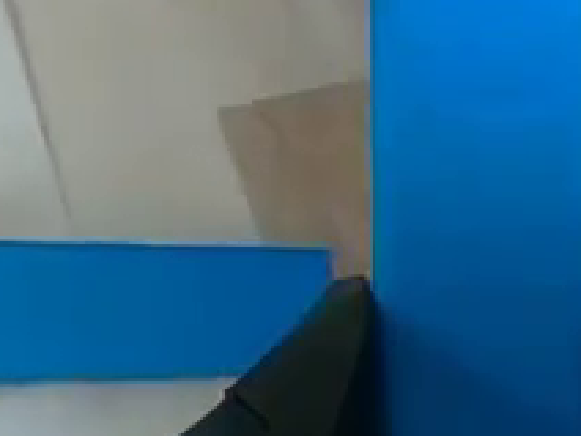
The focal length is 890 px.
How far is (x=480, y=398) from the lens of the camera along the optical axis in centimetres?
9.4

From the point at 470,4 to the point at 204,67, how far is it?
0.161 m

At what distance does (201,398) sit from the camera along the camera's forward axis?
21.5cm

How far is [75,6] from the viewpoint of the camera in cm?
24.1

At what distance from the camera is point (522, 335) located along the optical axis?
0.093 meters

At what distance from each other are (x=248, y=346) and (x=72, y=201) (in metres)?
0.057

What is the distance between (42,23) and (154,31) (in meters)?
0.028

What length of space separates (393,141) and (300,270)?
12.4 centimetres

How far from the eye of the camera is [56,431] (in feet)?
0.675

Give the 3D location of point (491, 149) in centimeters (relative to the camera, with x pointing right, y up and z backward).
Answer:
(2.1, 0.7, -9.1)

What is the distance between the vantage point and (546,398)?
0.093 m

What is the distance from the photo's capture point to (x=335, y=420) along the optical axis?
2.76 inches

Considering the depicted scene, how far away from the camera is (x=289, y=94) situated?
24.7 centimetres

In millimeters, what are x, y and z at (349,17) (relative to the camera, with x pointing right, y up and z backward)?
(18, 59, -260)

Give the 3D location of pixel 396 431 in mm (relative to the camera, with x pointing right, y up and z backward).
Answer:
(12, -23, -96)

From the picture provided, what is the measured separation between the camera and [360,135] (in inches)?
9.77
